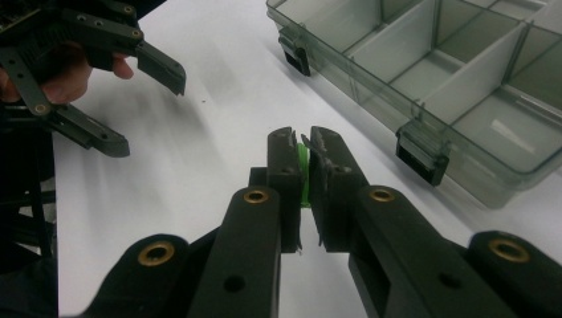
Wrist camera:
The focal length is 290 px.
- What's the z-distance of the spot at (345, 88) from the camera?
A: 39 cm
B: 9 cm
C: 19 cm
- C: 19 cm
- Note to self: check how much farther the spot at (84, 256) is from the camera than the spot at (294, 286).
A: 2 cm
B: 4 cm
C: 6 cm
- C: 6 cm
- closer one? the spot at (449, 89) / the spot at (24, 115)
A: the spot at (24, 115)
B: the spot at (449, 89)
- B: the spot at (449, 89)
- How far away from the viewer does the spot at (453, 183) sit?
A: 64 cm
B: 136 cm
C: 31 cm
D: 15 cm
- D: 15 cm
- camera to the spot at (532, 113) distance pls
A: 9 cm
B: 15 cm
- B: 15 cm
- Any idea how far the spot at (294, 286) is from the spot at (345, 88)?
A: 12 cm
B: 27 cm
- A: 12 cm
